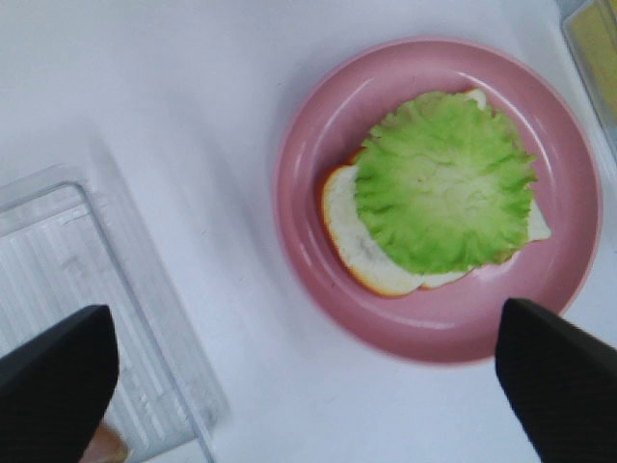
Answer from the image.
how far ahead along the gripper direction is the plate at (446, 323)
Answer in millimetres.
167

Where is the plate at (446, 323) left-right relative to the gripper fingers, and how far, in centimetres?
right: 9.6

